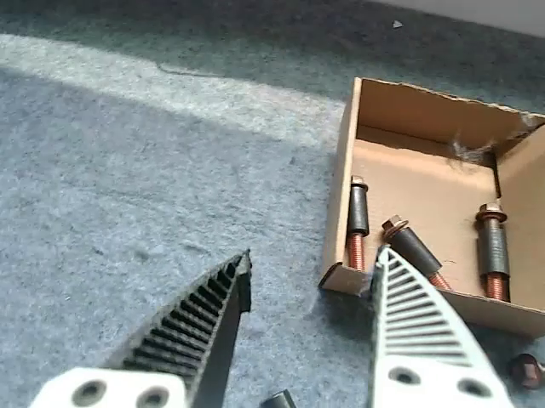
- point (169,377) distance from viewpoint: 3 inches.
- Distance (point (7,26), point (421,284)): 16 inches.
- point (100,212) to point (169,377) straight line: 9 inches.
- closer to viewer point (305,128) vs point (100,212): Point (100,212).
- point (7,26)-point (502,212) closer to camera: Point (502,212).
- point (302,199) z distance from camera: 11 inches.
